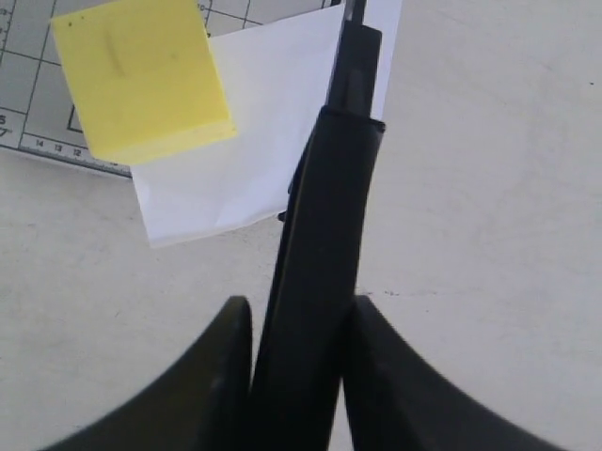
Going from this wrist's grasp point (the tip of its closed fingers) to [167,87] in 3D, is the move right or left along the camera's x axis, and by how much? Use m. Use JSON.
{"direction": "left", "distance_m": 0.055}

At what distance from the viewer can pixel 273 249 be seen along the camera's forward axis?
11.83 inches

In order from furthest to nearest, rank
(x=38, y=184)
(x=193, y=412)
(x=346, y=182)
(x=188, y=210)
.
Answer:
(x=38, y=184) → (x=188, y=210) → (x=346, y=182) → (x=193, y=412)

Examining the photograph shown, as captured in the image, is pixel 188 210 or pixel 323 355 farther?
pixel 188 210

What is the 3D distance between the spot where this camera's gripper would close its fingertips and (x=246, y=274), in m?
0.183

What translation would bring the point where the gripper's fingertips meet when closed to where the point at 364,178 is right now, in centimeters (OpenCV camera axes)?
(1.7, -3.9, 0.0)

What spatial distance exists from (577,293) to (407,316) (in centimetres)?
11.4

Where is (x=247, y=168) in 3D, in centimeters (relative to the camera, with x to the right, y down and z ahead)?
(-2.9, -2.1, 26.1)

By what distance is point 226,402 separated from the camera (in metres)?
0.081

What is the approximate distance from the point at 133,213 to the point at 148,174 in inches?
2.01

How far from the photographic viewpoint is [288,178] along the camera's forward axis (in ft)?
0.858

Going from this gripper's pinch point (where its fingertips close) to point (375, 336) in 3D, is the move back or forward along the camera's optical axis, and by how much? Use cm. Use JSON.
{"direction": "back", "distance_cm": 2.6}

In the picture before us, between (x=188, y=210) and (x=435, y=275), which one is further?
(x=435, y=275)

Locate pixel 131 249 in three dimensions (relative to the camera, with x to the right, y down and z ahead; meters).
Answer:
(-0.107, 0.028, 0.296)

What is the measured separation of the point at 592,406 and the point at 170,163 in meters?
0.315

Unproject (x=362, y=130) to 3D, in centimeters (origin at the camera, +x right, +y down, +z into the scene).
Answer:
(1.7, -2.0, 12.5)

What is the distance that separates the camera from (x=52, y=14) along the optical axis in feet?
0.839

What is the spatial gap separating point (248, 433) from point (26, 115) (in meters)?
0.231

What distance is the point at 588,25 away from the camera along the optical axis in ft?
1.006

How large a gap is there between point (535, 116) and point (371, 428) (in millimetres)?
280

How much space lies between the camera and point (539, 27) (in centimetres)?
30.5

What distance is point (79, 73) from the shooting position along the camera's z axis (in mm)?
195

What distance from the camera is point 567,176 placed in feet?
1.012

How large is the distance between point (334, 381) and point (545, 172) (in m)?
0.263

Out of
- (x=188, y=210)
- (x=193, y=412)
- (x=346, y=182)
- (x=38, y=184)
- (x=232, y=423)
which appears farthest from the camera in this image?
(x=38, y=184)

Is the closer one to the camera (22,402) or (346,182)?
(346,182)

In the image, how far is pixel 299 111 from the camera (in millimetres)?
261
